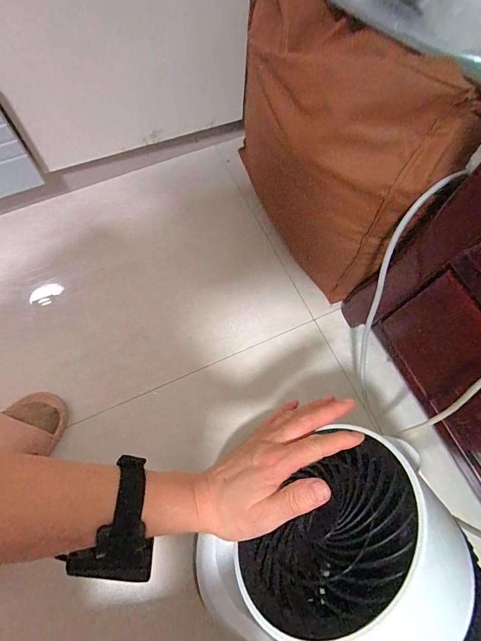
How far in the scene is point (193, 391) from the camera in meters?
0.63

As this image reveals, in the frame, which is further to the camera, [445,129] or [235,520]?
[445,129]

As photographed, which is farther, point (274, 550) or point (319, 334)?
point (319, 334)

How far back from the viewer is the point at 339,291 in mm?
675

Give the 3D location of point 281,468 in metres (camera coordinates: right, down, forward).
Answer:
(0.034, 0.124, 0.304)

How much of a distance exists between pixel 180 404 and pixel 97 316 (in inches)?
9.25

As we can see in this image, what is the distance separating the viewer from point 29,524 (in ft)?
0.81

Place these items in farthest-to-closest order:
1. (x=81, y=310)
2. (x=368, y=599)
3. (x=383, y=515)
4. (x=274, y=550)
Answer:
(x=81, y=310)
(x=274, y=550)
(x=383, y=515)
(x=368, y=599)

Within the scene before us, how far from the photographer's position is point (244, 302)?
70.5cm

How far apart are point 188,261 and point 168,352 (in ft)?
0.66

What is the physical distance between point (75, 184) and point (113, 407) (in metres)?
0.49

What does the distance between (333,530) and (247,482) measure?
0.10 metres

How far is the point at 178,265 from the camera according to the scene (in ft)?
2.40

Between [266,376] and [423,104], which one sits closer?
[423,104]

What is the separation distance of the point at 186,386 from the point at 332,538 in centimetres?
36.1

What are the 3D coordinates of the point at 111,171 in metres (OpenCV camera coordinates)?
(-0.284, -0.327, 0.767)

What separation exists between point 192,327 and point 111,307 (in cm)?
16.3

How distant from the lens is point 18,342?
64.8cm

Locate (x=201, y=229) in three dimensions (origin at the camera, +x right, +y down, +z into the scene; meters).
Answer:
(-0.086, -0.197, 0.771)

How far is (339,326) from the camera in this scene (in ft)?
2.26

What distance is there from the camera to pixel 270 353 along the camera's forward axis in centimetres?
66.3

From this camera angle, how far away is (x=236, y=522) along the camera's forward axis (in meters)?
0.29

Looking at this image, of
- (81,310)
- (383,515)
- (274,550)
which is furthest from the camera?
(81,310)
